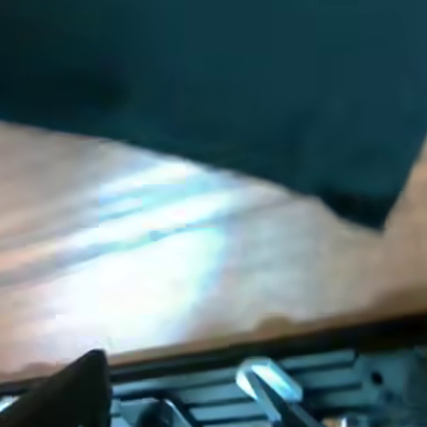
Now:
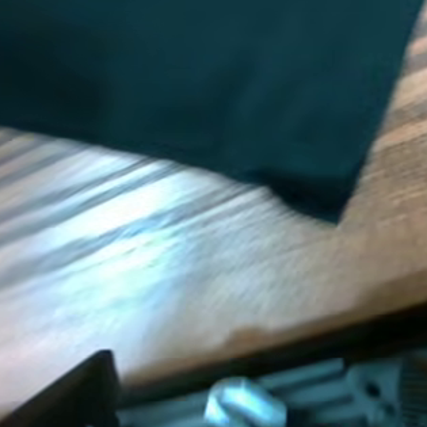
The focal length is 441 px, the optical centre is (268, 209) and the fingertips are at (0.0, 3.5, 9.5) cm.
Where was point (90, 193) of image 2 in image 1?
[149, 192]
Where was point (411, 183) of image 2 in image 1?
[425, 213]
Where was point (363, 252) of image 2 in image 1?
[382, 262]
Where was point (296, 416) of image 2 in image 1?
[310, 396]
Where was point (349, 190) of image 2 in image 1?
[388, 210]
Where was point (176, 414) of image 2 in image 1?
[208, 383]
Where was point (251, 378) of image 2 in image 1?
[274, 359]
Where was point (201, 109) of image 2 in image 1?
[265, 135]
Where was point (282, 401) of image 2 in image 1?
[299, 382]
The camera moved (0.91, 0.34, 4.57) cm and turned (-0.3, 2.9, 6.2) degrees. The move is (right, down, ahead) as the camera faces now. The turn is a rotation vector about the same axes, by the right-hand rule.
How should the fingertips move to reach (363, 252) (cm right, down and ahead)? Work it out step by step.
Same point in image 1: (382, 262)
Lens distortion: small
Without the rotation = (382, 262) rotated by (0.3, -2.9, -6.2) degrees = (363, 248)
Parallax in y = 248 − 252 = -4 px, too small to triangulate
Estimated depth ≈ 18.5 cm
Right of the camera = (x − centre x) × depth ÷ focal length = (363 − 268) × 18.5 ÷ 441 = 4.0 cm
Down from the camera = (y − centre y) × depth ÷ focal length = (252 − 209) × 18.5 ÷ 441 = 1.8 cm
Offset = (right, down, depth) − fingertips = (4.0, 1.8, 18.5) − (0.0, 3.5, 9.5) = (4.0, -1.7, 9.0) cm
If I closed now, would that point be between the fingertips? no
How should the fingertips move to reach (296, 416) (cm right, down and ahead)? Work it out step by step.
Same point in image 1: (310, 396)
Lens distortion: small
Without the rotation = (310, 396) rotated by (0.3, -2.9, -6.2) degrees = (307, 388)
Parallax in y = 388 − 416 = -28 px
Pixels from centre = 388 − 209 = 179 px
Depth = (focal length × move down − pixels from centre × move ahead) ÷ parallax = (441 × 0.34 − 179 × 4.57) ÷ (-28) = (149.94 − 818.03) ÷ (-28) = -668.09 ÷ (-28) = 23.9 cm
Right of the camera = (x − centre x) × depth ÷ focal length = (296 − 268) × 23.9 ÷ 441 = 1.5 cm
Down from the camera = (y − centre y) × depth ÷ focal length = (416 − 209) × 23.9 ÷ 441 = 11.2 cm
Offset = (right, down, depth) − fingertips = (1.5, 11.2, 23.9) − (0.0, 3.5, 9.5) = (1.5, 7.7, 14.4) cm
If I closed now, would that point be between the fingertips? no
